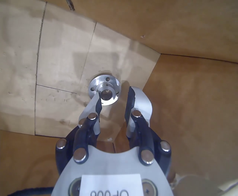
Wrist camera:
Now find how far the point at (x=29, y=64) is from the round metal flange seen at (x=106, y=84).
=> Between the round metal flange seen at (x=106, y=84) and the point at (x=29, y=64), the distance is 111mm.
Now find how far the point at (x=30, y=181) is from the box floor seen at (x=61, y=64).
=> Between the box floor seen at (x=61, y=64) and the point at (x=30, y=181), the distance is 183mm.
Now find how far the point at (x=36, y=109) is from the point at (x=152, y=40).
=> Between the point at (x=152, y=40) and the point at (x=36, y=109), the distance is 206mm.
